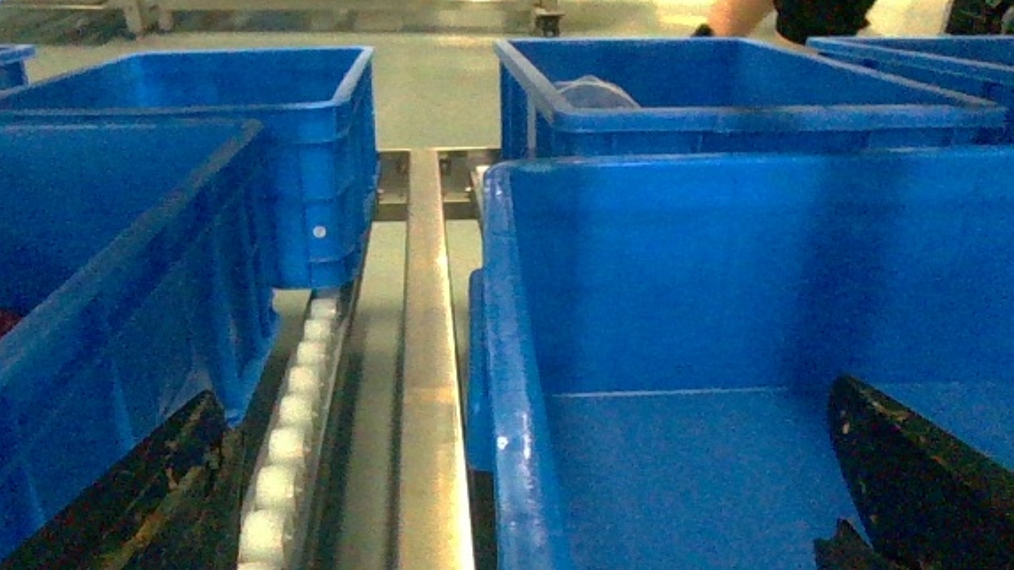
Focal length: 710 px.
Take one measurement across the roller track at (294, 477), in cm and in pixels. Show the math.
Actual size ≈ 3.6 cm
Edge pixels: (255, 470), (316, 482)
Apparent size = sqrt((316 - 255)^2 + (482 - 470)^2) = 62 px
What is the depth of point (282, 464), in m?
0.424
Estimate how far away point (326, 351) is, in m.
0.558
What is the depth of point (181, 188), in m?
0.369
